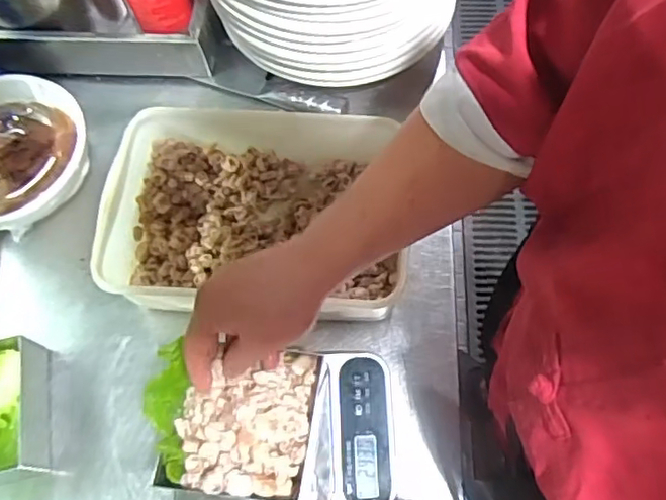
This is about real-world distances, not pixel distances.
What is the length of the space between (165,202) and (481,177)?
0.380m

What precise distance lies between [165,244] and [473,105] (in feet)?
1.302

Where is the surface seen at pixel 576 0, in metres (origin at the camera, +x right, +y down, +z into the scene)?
(0.136, -0.139, 0.321)

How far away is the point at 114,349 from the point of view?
0.648m

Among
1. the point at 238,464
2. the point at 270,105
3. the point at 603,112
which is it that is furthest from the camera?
the point at 270,105

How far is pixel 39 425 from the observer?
0.621 meters

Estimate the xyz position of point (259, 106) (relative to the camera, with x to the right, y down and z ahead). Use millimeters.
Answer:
(-89, -176, 745)

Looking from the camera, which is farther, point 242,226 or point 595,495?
point 242,226

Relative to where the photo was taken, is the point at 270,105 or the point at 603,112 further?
the point at 270,105

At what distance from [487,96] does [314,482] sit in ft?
1.200

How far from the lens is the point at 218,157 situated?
698 millimetres

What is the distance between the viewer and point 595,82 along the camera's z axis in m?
0.309

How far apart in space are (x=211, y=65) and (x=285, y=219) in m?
0.243

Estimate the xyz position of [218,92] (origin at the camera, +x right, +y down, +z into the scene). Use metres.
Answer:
(-0.141, -0.198, 0.763)

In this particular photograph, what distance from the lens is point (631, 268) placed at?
28.5 centimetres

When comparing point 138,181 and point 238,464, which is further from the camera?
point 138,181

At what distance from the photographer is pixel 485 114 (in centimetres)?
38.8

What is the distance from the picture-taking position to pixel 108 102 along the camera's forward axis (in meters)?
0.792

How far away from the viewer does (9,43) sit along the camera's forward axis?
0.752 metres

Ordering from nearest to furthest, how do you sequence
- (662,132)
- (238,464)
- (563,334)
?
(662,132) < (563,334) < (238,464)

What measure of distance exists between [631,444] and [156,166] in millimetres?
536

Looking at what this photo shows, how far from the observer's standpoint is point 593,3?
1.023 ft

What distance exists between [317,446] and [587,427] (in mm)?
288
